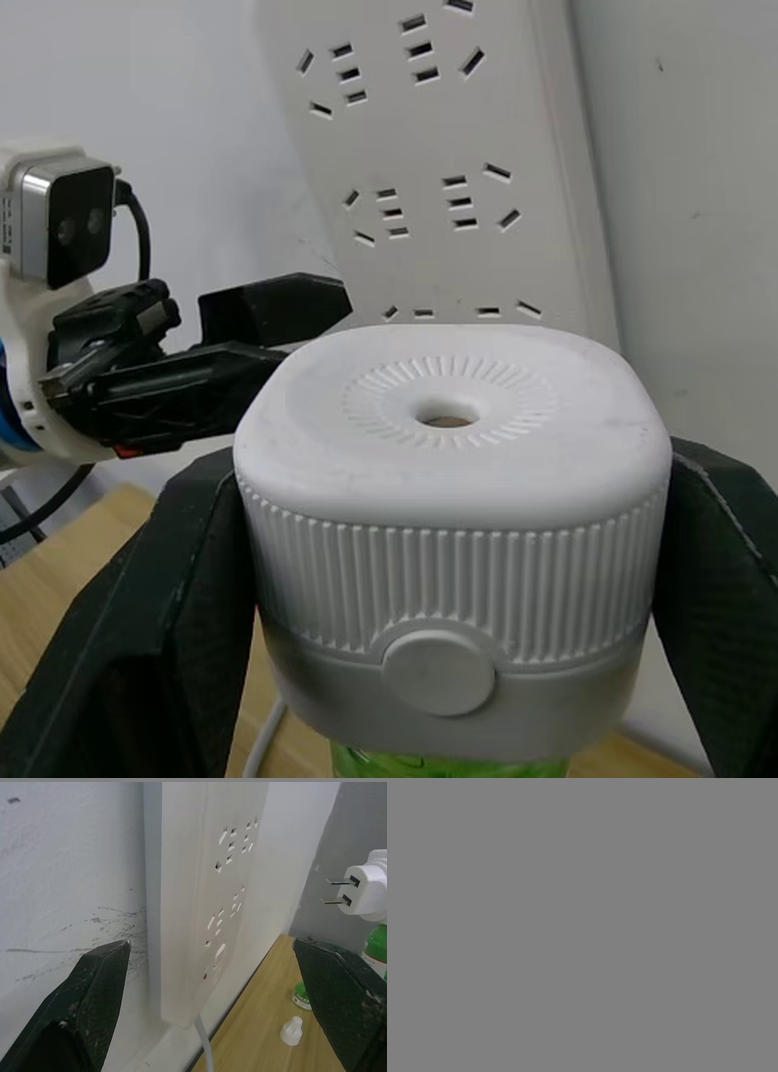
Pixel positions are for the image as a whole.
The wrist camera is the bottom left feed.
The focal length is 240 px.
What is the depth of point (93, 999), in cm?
6.8
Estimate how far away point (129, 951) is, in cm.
10.6
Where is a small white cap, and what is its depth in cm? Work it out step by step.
Position in the image: (291, 1031)
Edge pixels: (286, 1044), (299, 1017)
Size in the image = √((299 - 286)² + (1044 - 1017)²) = 30 px
Physical size ≈ 4.1 cm
Distance from the camera = focal length × physical size / size in the image = 240 × 4.1 / 30 = 32.8 cm
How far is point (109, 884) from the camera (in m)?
0.098
